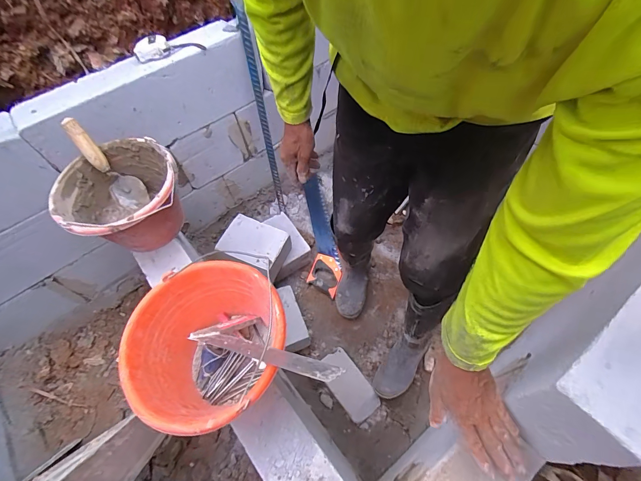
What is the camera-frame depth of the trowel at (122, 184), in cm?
71.1
